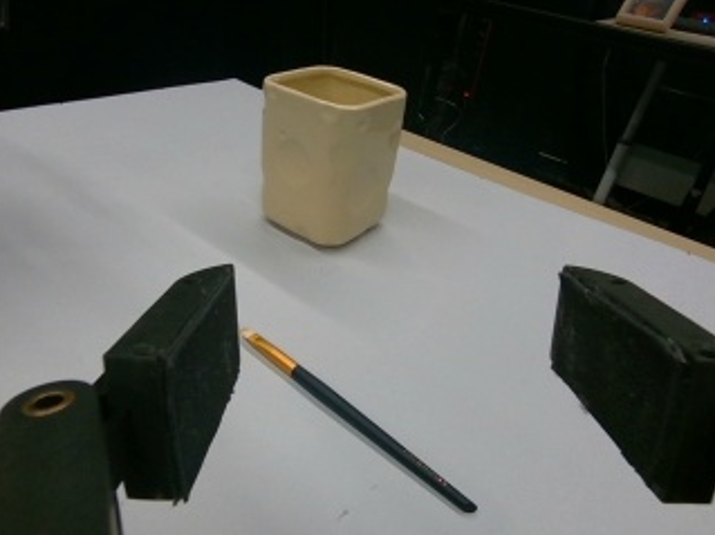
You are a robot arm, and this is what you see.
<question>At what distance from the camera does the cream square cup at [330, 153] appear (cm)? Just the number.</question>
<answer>31.6</answer>
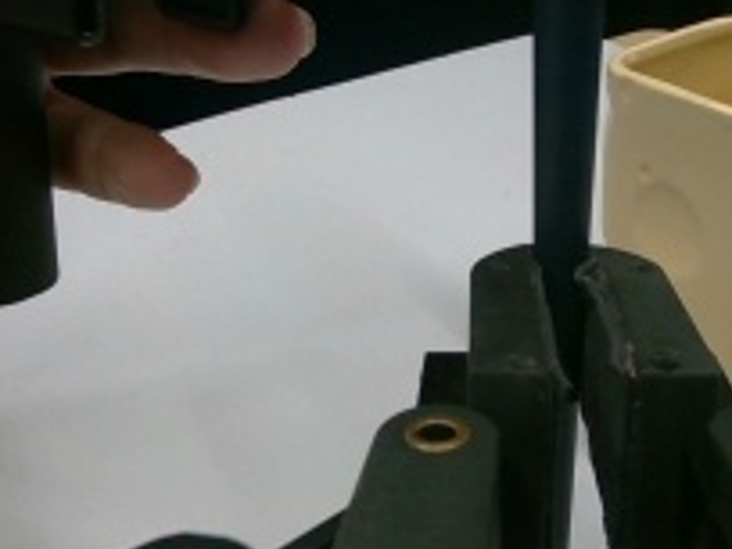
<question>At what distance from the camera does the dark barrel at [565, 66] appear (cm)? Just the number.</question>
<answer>7.5</answer>
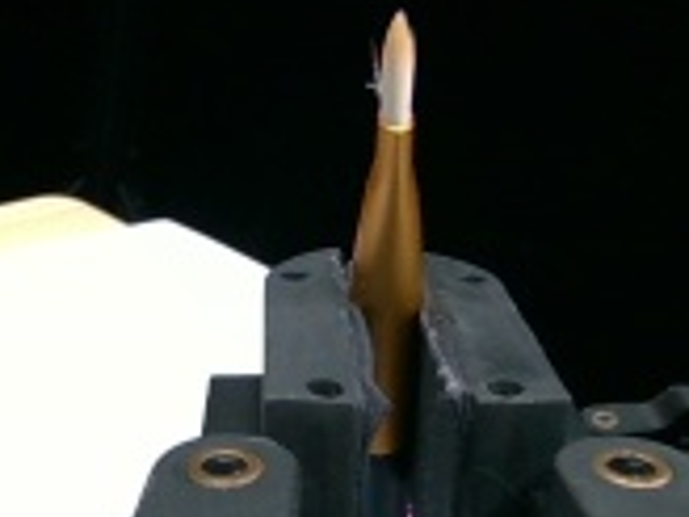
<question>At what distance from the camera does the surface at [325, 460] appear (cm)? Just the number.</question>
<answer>8.2</answer>
